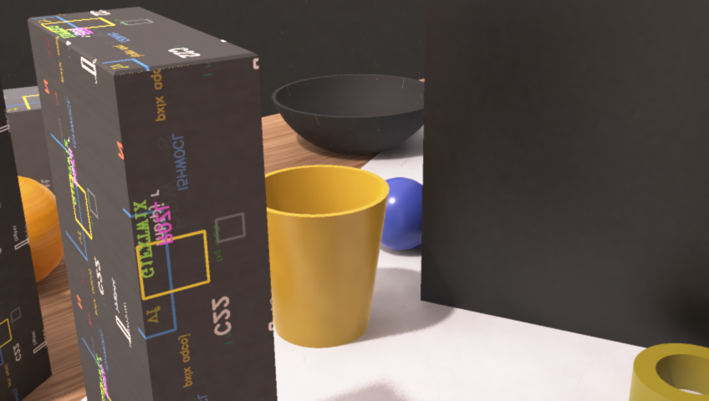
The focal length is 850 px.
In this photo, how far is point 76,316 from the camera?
0.31 meters

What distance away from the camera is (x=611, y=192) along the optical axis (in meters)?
0.41

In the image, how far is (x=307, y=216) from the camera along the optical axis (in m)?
0.40

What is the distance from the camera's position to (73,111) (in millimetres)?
246

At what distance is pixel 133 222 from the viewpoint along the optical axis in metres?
0.21

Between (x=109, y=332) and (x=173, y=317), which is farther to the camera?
(x=109, y=332)

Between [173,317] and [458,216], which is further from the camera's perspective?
[458,216]

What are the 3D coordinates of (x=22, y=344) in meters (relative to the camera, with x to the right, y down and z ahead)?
(-0.154, 0.067, 0.392)

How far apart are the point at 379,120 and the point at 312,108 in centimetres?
12.5

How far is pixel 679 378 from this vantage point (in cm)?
39.4

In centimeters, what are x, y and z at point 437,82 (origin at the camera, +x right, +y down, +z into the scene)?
(4.2, -6.0, 43.0)

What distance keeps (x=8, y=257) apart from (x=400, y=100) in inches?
18.39

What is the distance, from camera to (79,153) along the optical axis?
0.25m

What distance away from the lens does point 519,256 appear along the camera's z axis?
443 mm

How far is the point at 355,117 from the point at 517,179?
0.846 ft

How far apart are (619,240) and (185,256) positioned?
25.9cm

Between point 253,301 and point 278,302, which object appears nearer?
point 253,301
